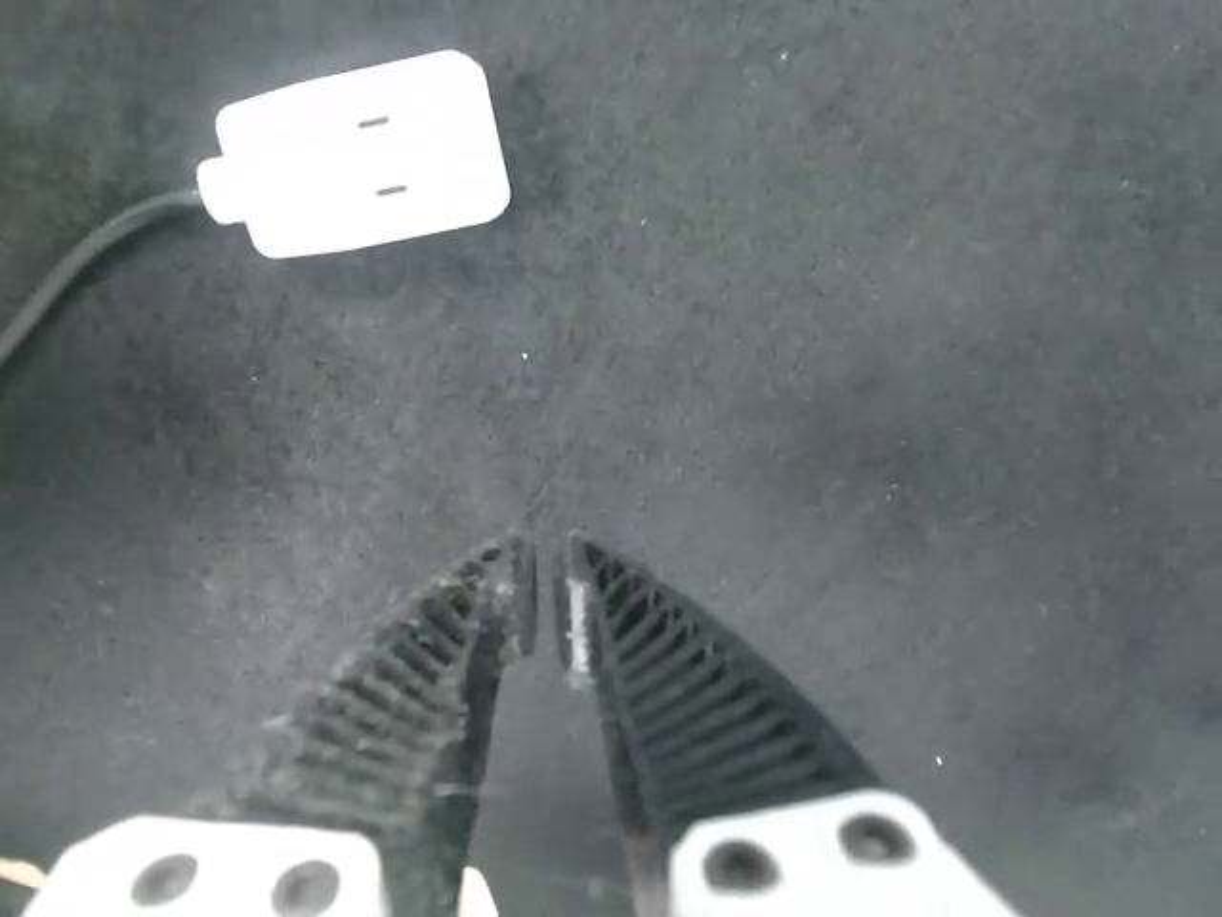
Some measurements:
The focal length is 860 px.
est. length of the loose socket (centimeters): 5.6
